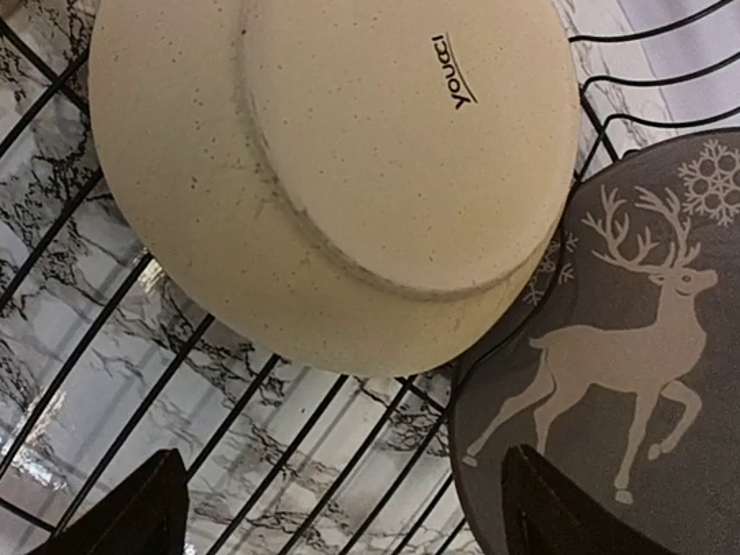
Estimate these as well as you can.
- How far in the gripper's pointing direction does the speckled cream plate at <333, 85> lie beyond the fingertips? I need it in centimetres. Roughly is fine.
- 5 cm
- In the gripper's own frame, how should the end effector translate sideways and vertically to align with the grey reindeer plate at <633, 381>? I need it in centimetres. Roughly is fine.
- 11 cm right, 2 cm down
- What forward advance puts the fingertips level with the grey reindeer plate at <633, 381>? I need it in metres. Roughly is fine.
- 0.05 m
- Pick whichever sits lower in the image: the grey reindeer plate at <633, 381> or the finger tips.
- the finger tips
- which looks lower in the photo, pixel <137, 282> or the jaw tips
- the jaw tips
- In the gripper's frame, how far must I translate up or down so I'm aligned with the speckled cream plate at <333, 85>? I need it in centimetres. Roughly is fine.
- 8 cm up
